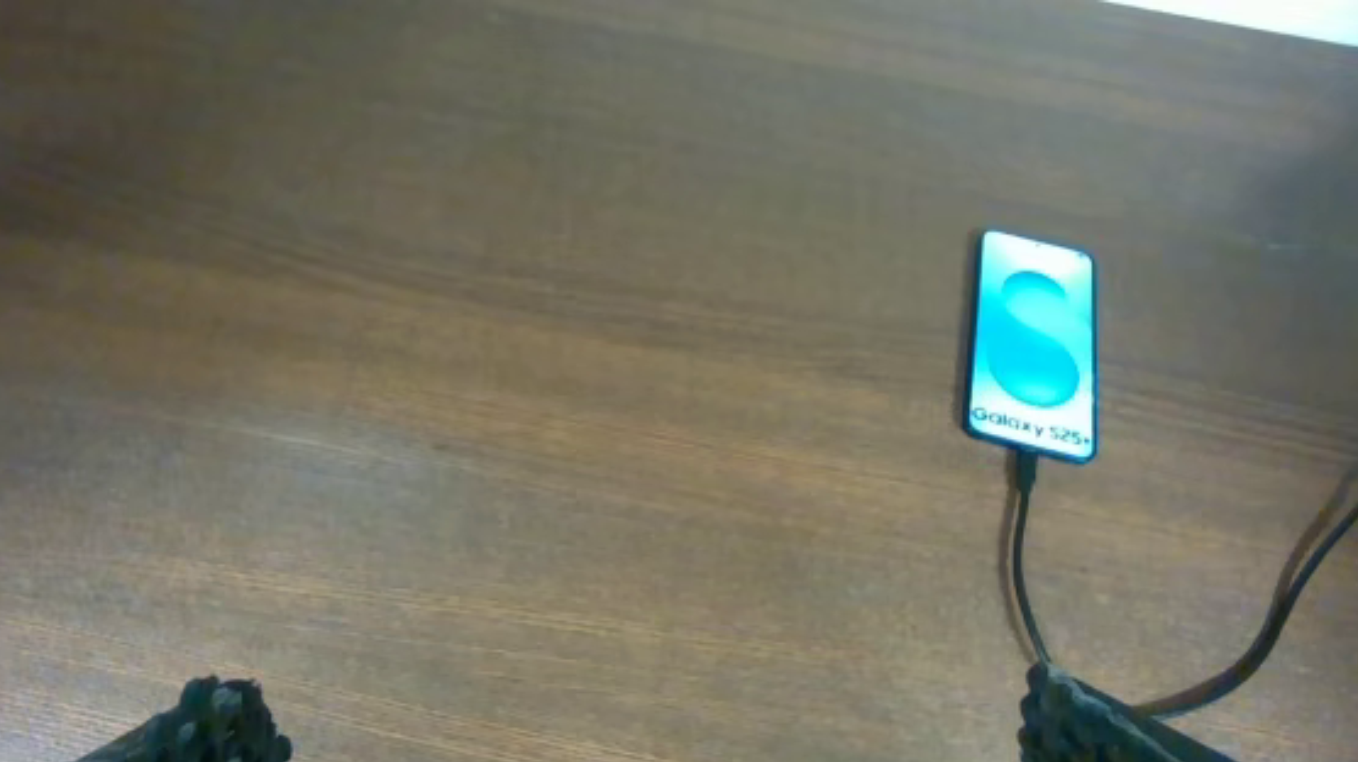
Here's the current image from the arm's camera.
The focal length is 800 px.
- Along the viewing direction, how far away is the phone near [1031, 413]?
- It's 18.0 inches away.
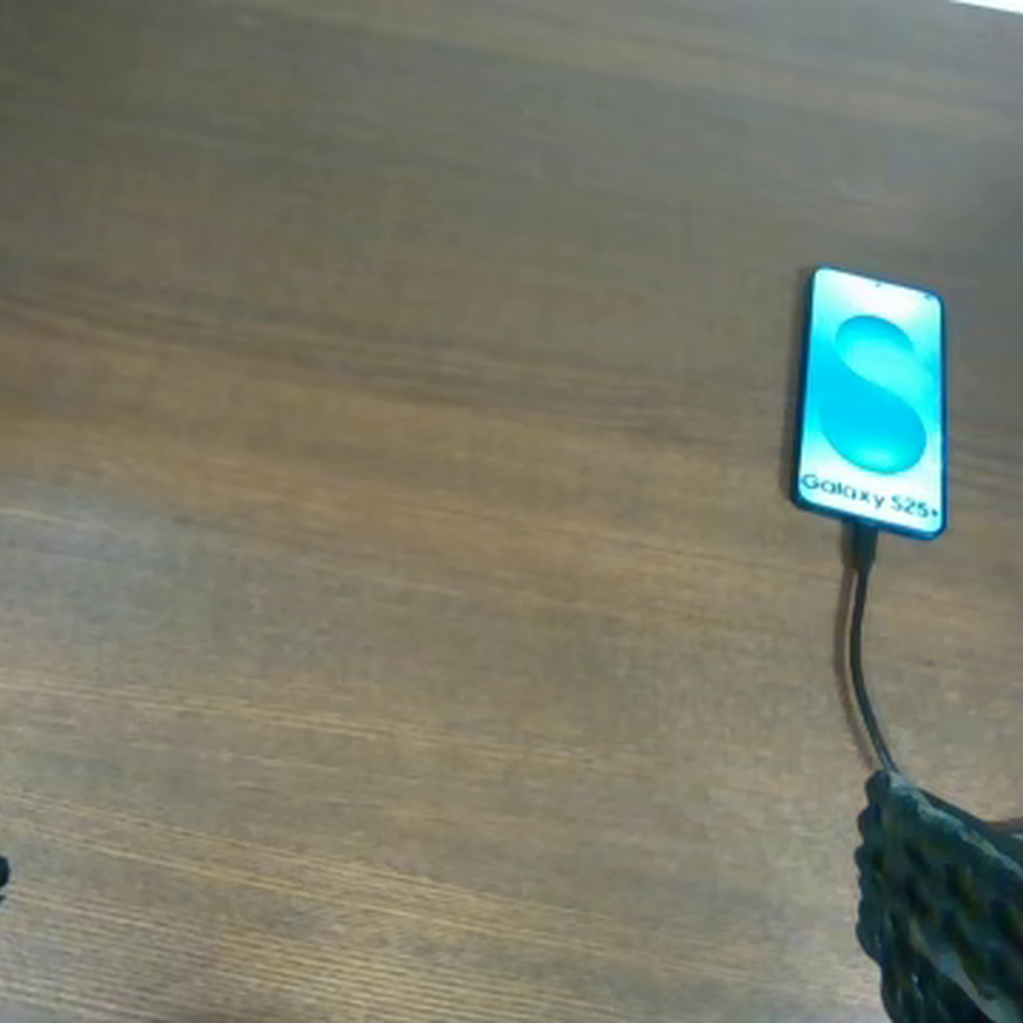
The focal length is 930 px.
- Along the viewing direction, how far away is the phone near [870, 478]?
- It's 18.0 inches away.
